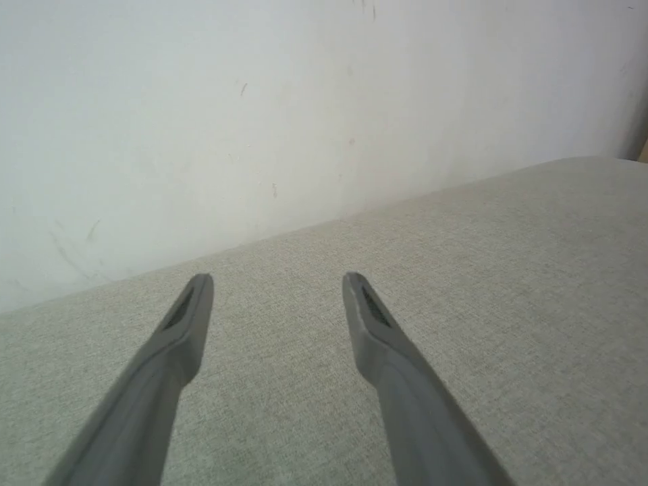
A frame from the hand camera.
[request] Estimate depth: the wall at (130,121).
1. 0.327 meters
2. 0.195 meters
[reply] 1. 0.327 meters
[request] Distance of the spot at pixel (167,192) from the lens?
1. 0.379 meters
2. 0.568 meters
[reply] 1. 0.379 meters
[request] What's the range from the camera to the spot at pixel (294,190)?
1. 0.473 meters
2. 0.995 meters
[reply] 1. 0.473 meters
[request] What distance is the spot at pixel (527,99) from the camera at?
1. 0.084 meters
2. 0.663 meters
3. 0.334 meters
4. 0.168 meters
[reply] 2. 0.663 meters
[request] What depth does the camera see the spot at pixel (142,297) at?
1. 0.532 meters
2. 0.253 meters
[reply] 2. 0.253 meters
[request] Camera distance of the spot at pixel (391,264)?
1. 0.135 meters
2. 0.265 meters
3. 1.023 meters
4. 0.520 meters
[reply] 2. 0.265 meters
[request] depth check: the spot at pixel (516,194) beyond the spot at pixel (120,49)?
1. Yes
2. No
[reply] 1. Yes
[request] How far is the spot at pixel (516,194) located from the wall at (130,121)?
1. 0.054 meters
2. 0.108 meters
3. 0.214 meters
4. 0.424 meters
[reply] 4. 0.424 meters
